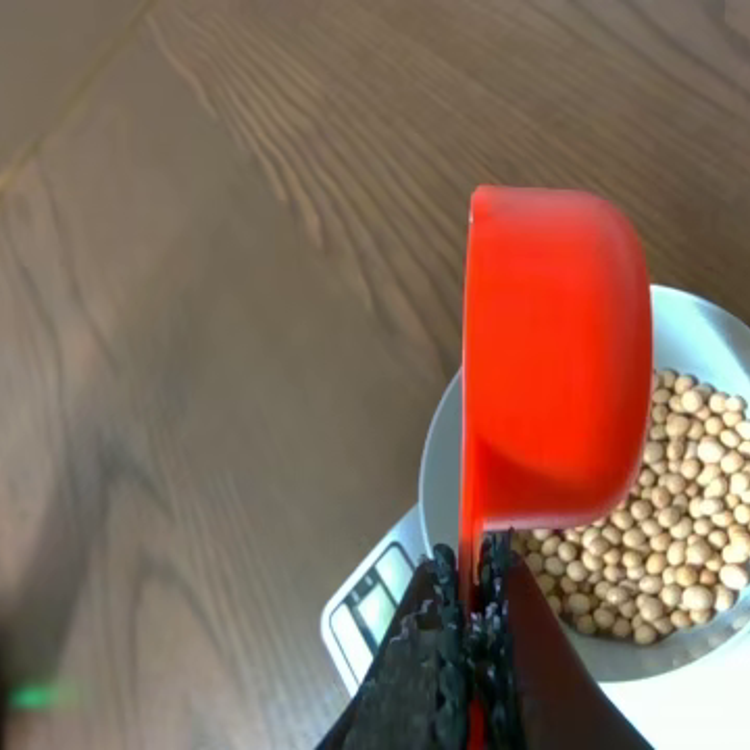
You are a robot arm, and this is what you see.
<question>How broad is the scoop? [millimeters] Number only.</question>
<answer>26</answer>
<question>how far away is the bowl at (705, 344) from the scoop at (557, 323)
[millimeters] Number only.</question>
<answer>131</answer>
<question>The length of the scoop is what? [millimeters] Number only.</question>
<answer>52</answer>
